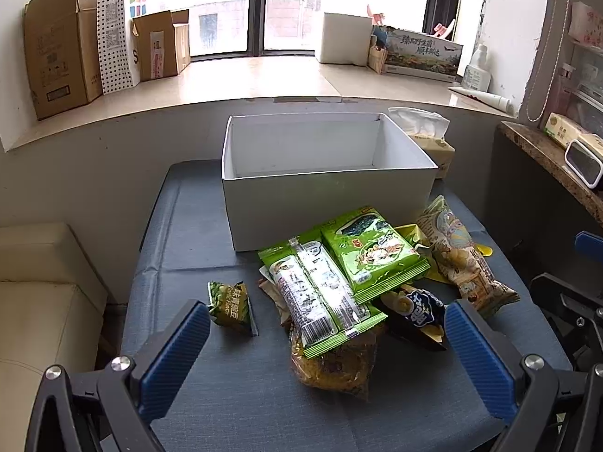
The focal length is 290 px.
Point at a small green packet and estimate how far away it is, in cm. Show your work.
Location: (374, 257)
Opposite edges: (340, 266), (399, 235)
Span in pixels = sqrt((399 - 340)^2 + (266 - 235)^2) = 67 px
True span: about 7.1 cm
Distance = focal length * true span / span in pixels = 290 * 7.1 / 67 = 30.7 cm
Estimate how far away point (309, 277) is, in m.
0.284
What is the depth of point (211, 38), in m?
0.838
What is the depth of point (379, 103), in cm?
57.9
